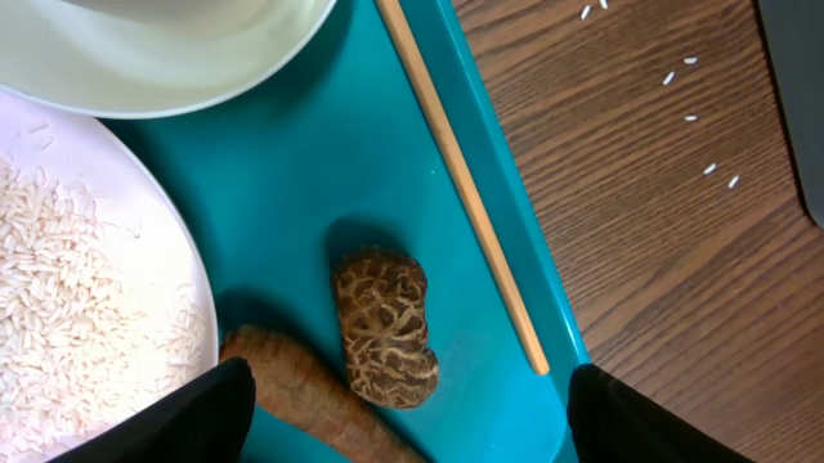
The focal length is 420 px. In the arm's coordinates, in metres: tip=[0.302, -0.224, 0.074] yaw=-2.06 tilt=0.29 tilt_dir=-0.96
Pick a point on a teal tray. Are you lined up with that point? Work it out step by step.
Teal tray: pixel (301, 174)
Where the gripper would land: (390, 300)
Gap right in the image ≈ -0.031 m
Gap up in the image ≈ 0.042 m
Image right, in the arm's axes = (cos(yaw), sin(yaw)) = (cos(-2.06), sin(-2.06)) = (-0.470, -0.883)
Image up, in the arm's axes = (-sin(yaw), cos(yaw)) = (0.883, -0.470)
Move = gap right × image right + gap up × image up = -0.031 × (-0.470, -0.883) + 0.042 × (0.883, -0.470) = (0.052, 0.008) m
New position = tip + move = (0.302, -0.224) + (0.052, 0.008) = (0.354, -0.216) m
Length of the move = √(0.052² + 0.008²) = 0.053 m
Lined up (within 0.02 m)? 0.053 ≥ 0.02, so no
